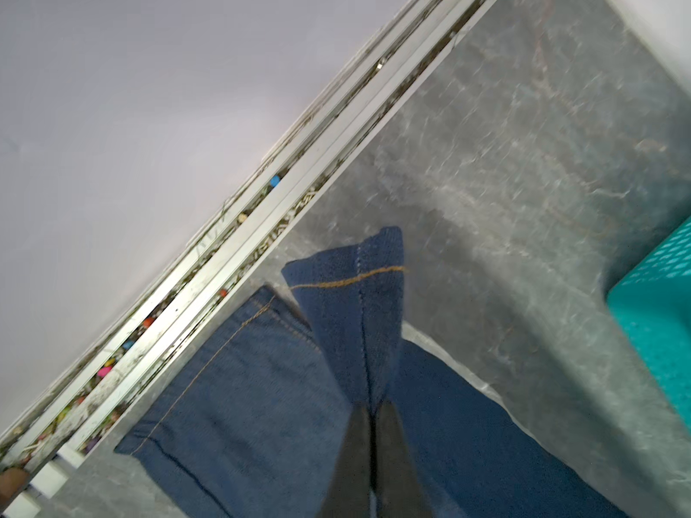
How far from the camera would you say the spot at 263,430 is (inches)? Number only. 9.9
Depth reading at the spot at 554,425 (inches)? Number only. 10.3
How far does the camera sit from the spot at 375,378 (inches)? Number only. 3.8
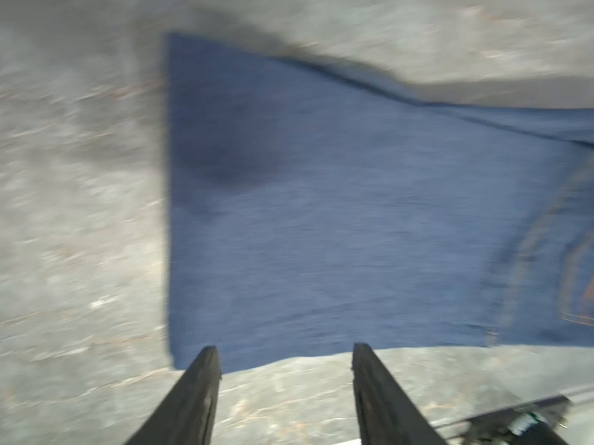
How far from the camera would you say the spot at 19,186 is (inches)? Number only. 5.2
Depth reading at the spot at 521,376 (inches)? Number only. 14.8
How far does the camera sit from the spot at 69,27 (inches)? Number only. 4.6
